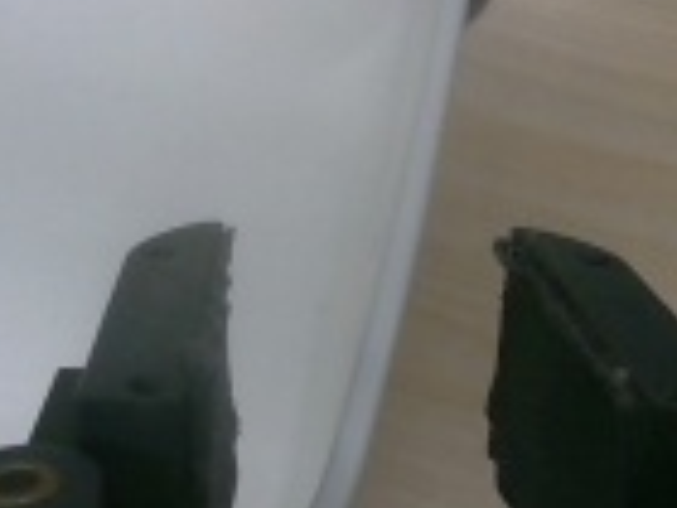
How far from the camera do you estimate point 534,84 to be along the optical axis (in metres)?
0.23

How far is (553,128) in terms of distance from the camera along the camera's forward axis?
22.5 centimetres

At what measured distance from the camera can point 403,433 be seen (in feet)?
0.62

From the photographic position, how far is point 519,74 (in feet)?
0.76

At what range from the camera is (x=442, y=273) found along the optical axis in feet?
0.68

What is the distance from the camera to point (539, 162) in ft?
0.72

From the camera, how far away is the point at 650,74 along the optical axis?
0.765 ft

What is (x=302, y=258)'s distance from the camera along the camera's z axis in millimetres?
200

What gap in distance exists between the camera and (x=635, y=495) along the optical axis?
76 millimetres
